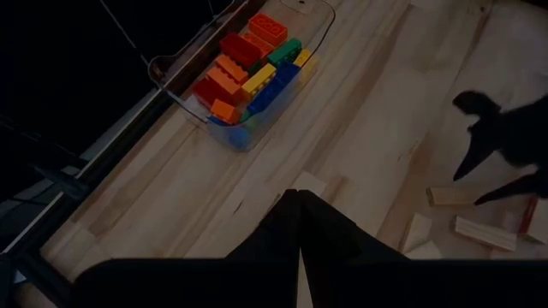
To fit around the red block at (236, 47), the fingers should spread 4.0 cm.
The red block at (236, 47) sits 47.9 cm from the camera.
